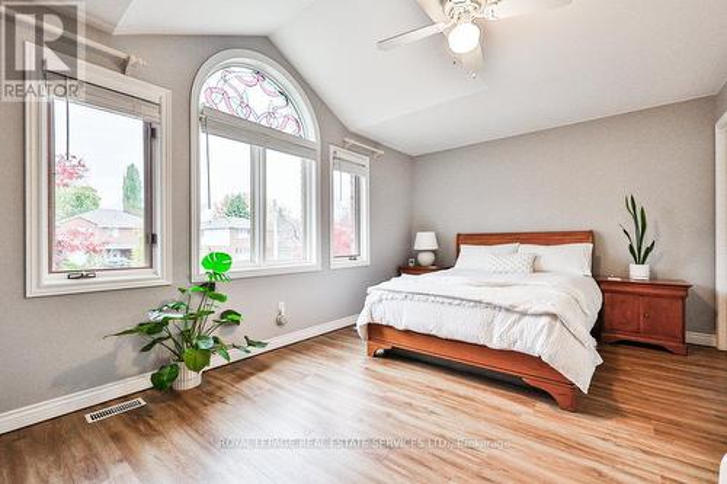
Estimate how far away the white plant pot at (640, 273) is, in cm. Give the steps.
Edges: (628, 272), (650, 272)
Real span ≈ 22.3 cm
Span in the image = 650 - 628 = 22 px
Focal length ≈ 330 px
Depth = focal length × real span / span in the image = 330 × 22.3 / 22 = 334.5 cm
